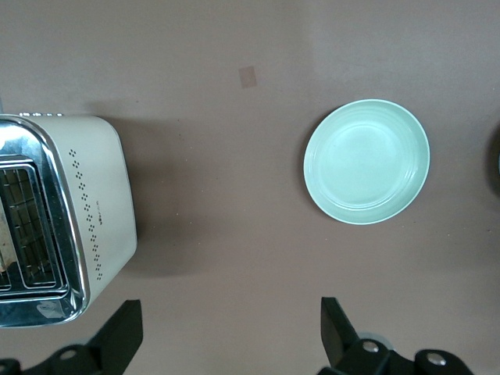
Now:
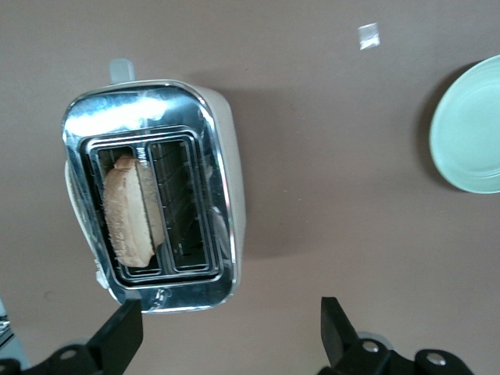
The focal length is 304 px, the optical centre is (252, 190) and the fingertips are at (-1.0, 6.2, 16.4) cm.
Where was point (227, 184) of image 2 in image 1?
[72, 209]
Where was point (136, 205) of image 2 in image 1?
out of view
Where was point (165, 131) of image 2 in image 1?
[7, 160]
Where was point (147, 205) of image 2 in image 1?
out of view
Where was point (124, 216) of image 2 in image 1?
out of view
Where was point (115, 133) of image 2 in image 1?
out of view
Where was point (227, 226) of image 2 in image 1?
[71, 247]
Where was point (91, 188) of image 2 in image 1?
out of view
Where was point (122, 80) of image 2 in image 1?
out of view
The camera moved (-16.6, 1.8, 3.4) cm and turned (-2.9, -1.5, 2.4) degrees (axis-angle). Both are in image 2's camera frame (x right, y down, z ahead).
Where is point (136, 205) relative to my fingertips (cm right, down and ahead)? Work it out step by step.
Match in image 1: out of view, so can't triangulate
Estimated depth ≈ 27.7 cm
Right of the camera = (x - centre x) · depth / focal length = (136 - 252) · 27.7 / 304 = -10.6 cm
Down from the camera = (y - centre y) · depth / focal length = (205 - 190) · 27.7 / 304 = 1.4 cm
From the fingertips = (right, down, depth) - fingertips = (-10.6, 1.4, 27.7) - (-1.0, 6.2, 16.4) = (-9.6, -4.8, 11.3) cm
Would closing now pinch that exact spot? no
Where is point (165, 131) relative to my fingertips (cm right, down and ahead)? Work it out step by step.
Match in image 1: (7, 160)
Lens distortion: small
Corrected for the turn = (7, 160) rotated by (2.9, 1.5, -2.4) degrees = (17, 155)
Parallax in x = 17 - 165 = -148 px
Pixels from centre = 17 - 252 = -235 px
Depth = (focal length · move right - pixels from centre · move ahead) / parallax = (304 · (-16.6) - (-235) · 3.4) / (-148) = (-5046.4 - (-799)) / (-148) = -4247.4 / (-148) = 28.7 cm
Right of the camera = (x - centre x) · depth / focal length = (165 - 252) · 28.7 / 304 = -8.2 cm
Down from the camera = (y - centre y) · depth / focal length = (131 - 190) · 28.7 / 304 = -5.6 cm
From the fingertips = (right, down, depth) - fingertips = (-8.2, -5.6, 28.7) - (-1.0, 6.2, 16.4) = (-7.2, -11.8, 12.3) cm
Would closing now pinch that exact spot? no
